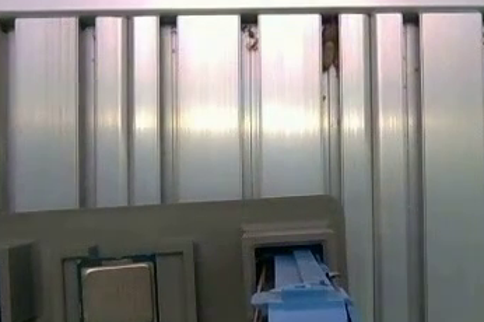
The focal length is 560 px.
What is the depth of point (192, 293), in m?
0.253
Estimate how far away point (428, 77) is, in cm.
27.5
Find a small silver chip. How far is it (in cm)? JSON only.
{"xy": [118, 290], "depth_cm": 25.1}
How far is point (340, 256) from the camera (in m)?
0.267
